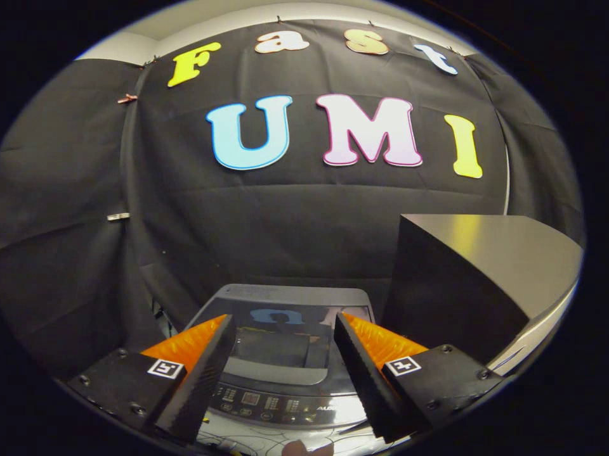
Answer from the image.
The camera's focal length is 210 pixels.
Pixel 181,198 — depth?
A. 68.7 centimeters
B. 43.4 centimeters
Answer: B
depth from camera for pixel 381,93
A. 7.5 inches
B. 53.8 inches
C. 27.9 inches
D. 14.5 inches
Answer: D
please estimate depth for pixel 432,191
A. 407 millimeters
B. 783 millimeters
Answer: A
